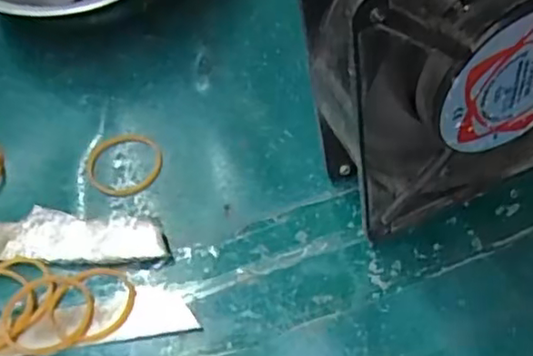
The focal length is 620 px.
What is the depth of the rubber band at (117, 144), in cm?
27.8
